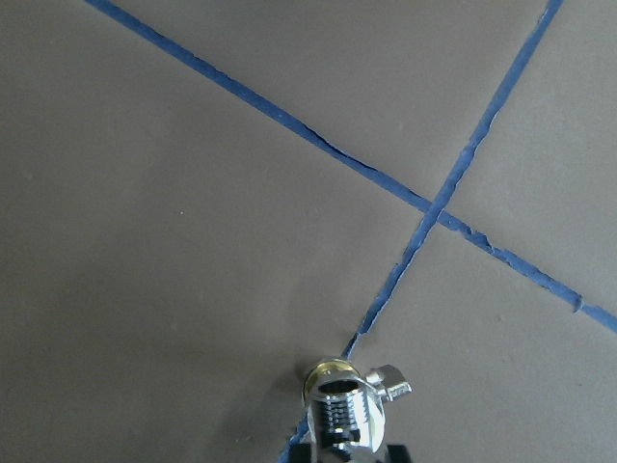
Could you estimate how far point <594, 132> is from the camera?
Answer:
About 13.5 inches.
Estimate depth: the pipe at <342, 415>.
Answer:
The pipe at <342, 415> sits about 8.5 inches away.
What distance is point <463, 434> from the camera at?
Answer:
Close to 12.4 inches.
